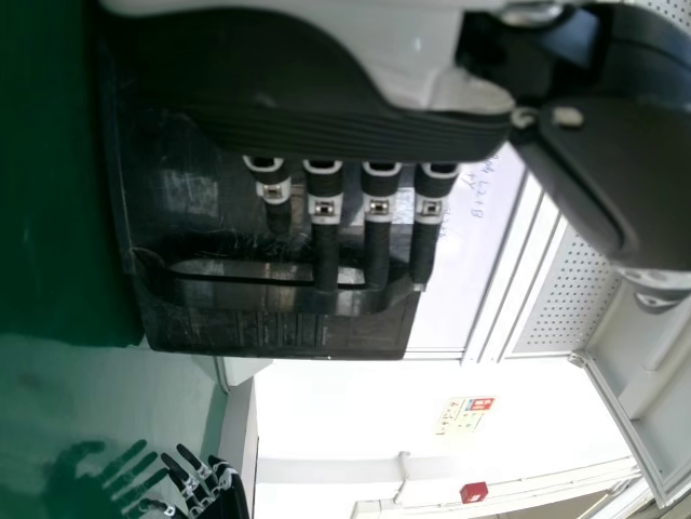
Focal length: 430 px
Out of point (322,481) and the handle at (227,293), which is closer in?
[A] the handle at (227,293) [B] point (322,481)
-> A
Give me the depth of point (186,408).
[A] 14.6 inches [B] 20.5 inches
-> B
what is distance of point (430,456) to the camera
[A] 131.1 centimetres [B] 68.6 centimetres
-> A
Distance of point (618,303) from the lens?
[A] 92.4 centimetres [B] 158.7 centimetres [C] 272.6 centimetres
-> A
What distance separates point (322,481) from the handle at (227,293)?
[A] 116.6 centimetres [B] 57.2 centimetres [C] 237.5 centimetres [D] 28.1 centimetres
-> A
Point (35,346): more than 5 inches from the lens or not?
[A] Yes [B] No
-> A
